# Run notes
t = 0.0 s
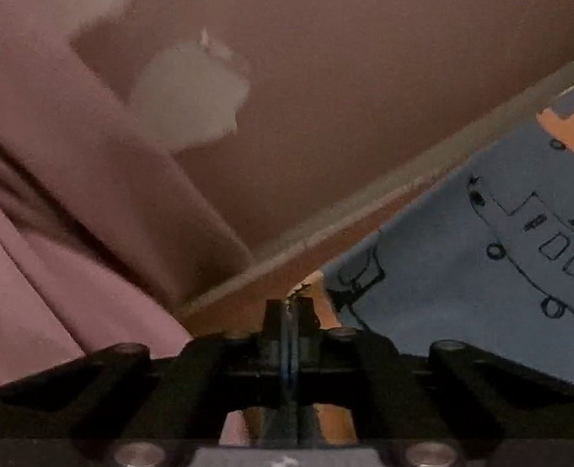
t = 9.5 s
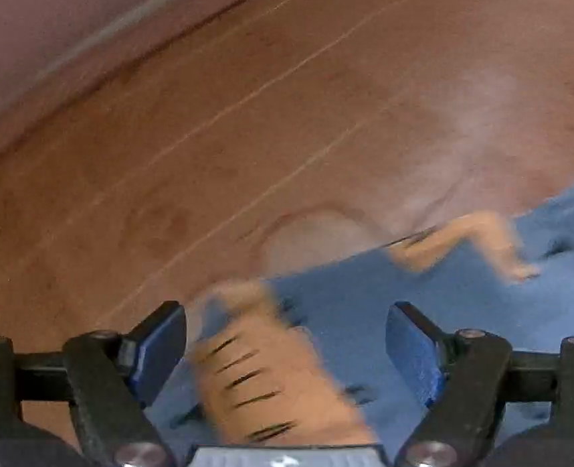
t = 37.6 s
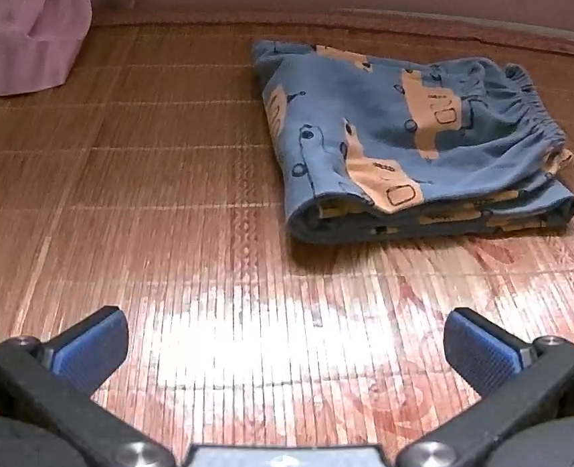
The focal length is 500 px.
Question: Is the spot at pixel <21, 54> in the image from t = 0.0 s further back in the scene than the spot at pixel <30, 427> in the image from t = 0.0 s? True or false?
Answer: true

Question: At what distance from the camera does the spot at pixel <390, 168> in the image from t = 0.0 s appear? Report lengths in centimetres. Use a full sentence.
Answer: The camera is separated from the spot at pixel <390, 168> in the image from t = 0.0 s by 33.6 centimetres.

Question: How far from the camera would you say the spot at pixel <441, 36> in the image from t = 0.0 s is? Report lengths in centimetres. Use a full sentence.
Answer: Seen from the camera, the spot at pixel <441, 36> in the image from t = 0.0 s lies at a depth of 30.2 centimetres.

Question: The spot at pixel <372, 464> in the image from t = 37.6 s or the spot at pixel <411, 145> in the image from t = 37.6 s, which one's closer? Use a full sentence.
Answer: Of the spot at pixel <411, 145> in the image from t = 37.6 s and the spot at pixel <372, 464> in the image from t = 37.6 s, the shallower in depth is the spot at pixel <372, 464> in the image from t = 37.6 s.

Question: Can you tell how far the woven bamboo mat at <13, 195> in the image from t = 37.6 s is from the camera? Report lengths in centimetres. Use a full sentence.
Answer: The woven bamboo mat at <13, 195> in the image from t = 37.6 s sits 30.1 centimetres from the camera.

